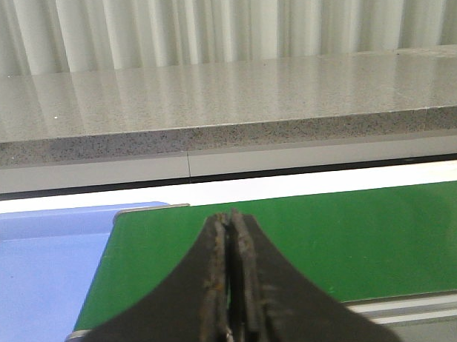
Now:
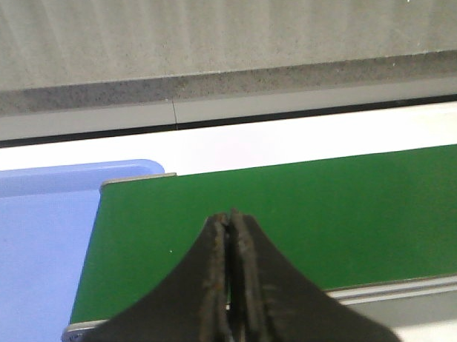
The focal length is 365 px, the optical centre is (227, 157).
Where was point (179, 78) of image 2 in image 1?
[195, 129]
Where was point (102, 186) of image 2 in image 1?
[116, 216]
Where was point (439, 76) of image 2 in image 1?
[444, 132]
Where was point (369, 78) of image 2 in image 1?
[376, 133]
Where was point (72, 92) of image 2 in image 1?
[94, 142]
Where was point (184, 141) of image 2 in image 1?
[197, 191]
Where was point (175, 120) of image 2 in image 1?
[189, 173]
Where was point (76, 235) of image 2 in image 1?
[83, 272]
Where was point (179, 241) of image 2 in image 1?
hidden
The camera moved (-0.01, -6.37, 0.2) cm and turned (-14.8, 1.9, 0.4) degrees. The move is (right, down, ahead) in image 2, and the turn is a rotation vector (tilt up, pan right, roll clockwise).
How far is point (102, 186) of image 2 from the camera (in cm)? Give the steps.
In image 1: (116, 216)
Lens distortion: small
With the camera's turn undone = (116, 216) rotated by (14.8, -1.9, -0.4) degrees = (104, 122)
Shift in y = 122 - 186 = -64 px
Pixels from centre = 122 - 157 = -35 px
Depth = (focal length * move down - pixels from centre * move ahead) / shift = (365 * (-6.37) - (-35) * 0.2) / (-64) = (-2325.05 - (-7)) / (-64) = -2318.05 / (-64) = 36.2 cm
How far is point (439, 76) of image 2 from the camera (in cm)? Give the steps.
In image 1: (444, 132)
Lens distortion: small
With the camera's turn undone = (444, 132) rotated by (14.8, -1.9, -0.4) degrees = (438, 33)
Shift in y = 33 - 76 = -43 px
Pixels from centre = 33 - 157 = -124 px
Depth = (focal length * move down - pixels from centre * move ahead) / shift = (365 * (-6.37) - (-124) * 0.2) / (-43) = (-2325.05 - (-24.8)) / (-43) = -2300.25 / (-43) = 53.5 cm
